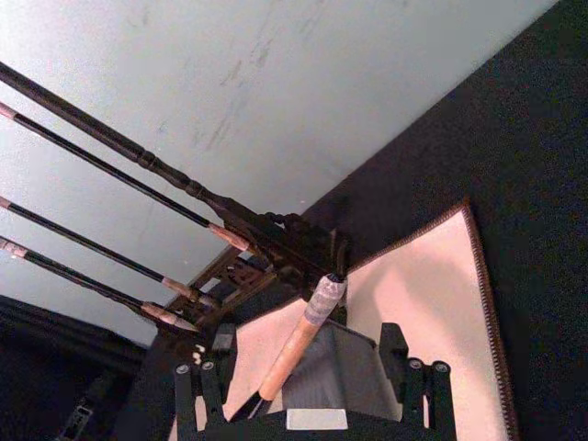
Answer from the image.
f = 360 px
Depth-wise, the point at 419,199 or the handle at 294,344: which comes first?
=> the handle at 294,344
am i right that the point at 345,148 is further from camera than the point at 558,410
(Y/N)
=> Y
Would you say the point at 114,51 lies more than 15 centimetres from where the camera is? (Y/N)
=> Y
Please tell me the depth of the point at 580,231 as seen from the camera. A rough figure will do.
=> 19 centimetres
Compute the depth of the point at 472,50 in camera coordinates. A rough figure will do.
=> 33 centimetres
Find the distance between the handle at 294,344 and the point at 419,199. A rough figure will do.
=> 17 centimetres
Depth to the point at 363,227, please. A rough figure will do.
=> 37 centimetres
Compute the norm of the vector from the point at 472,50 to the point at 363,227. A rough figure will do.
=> 19 centimetres
